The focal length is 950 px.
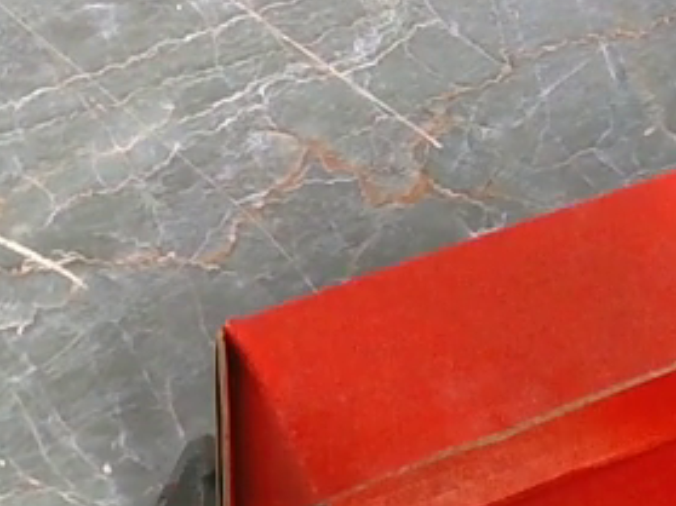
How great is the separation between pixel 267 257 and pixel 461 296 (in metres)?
0.12

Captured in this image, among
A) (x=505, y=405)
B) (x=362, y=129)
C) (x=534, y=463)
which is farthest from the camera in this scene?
(x=362, y=129)

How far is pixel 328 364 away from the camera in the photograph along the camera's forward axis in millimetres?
99

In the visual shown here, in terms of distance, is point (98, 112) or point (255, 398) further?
point (98, 112)

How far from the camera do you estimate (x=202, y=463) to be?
13.3cm

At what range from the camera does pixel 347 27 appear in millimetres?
236

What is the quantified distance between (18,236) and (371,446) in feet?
0.45

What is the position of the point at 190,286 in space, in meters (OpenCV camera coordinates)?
(-0.033, 0.008, 0.211)

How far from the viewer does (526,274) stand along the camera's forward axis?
0.11m

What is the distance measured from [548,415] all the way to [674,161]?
15.7 cm

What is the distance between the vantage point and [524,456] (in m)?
0.18

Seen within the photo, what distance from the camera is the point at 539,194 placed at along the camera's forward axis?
0.755ft

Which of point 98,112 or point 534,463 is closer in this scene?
point 534,463

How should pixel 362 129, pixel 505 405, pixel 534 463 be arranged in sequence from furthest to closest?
1. pixel 362 129
2. pixel 534 463
3. pixel 505 405

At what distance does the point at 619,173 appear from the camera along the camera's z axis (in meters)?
0.23

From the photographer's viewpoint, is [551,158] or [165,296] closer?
[165,296]

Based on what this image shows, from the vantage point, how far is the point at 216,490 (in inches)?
4.68

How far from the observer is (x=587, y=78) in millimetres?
242

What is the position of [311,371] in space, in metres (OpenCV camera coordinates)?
(-0.003, 0.012, 0.099)

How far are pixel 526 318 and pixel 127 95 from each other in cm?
14.5

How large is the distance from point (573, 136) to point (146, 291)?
4.26 inches

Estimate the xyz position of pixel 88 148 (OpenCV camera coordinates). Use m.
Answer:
(-0.057, -0.024, 0.217)

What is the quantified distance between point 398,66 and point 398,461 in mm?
156
